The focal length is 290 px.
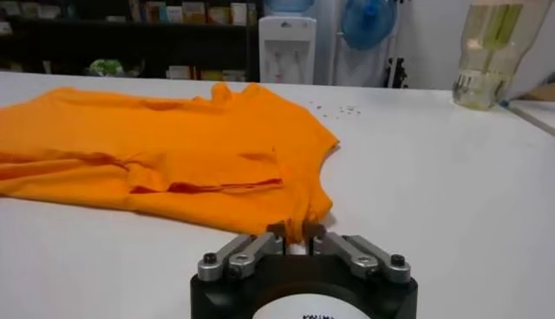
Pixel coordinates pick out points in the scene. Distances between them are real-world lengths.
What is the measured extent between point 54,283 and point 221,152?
19.0 cm

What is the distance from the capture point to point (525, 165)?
332 millimetres

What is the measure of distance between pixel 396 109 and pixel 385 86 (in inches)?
54.86

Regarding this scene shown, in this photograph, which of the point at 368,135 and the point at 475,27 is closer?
the point at 368,135

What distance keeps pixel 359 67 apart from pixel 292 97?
1.416 metres

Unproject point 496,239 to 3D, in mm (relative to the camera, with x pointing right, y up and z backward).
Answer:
(172, -62, -227)

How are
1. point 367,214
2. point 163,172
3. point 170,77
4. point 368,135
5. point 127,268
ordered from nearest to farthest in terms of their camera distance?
1. point 127,268
2. point 367,214
3. point 163,172
4. point 368,135
5. point 170,77

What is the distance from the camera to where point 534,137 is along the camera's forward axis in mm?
401

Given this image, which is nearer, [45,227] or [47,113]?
[45,227]

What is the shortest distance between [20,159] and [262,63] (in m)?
1.347

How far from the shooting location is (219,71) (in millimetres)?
1874

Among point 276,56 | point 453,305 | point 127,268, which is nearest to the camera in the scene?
point 453,305

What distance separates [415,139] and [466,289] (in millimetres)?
241

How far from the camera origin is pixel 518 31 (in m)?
0.430

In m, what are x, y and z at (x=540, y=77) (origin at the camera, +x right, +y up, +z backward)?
(1.538, 0.502, -1.686)

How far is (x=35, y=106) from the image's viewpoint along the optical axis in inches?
19.29

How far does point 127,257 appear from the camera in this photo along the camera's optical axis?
8.24 inches

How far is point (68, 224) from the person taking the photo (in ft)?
0.782

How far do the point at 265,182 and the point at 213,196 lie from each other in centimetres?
5.2

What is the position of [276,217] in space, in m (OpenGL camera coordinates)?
(-0.004, -0.049, -0.259)

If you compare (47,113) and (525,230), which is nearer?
(525,230)

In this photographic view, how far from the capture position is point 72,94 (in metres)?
0.524

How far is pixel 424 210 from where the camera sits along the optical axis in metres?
0.260
